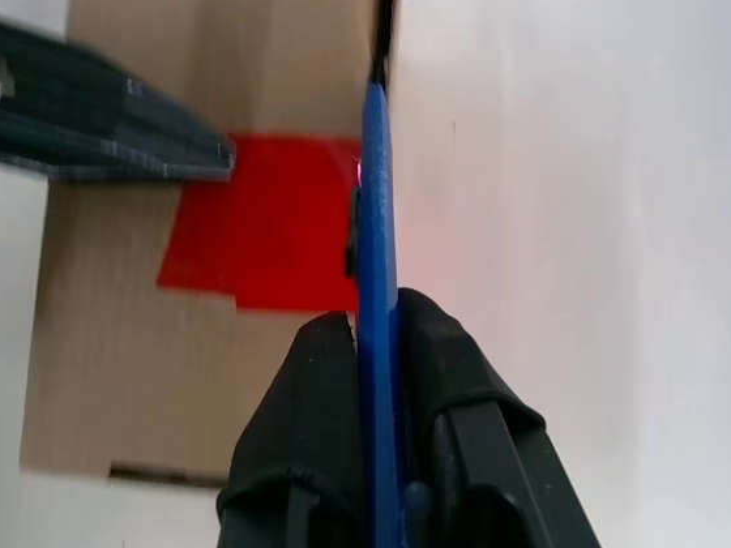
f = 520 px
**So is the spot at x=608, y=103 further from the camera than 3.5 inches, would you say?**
Yep.

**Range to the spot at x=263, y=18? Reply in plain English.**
5.1 inches or so.

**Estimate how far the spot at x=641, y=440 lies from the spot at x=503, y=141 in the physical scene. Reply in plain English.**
That's roughly 4.6 inches.

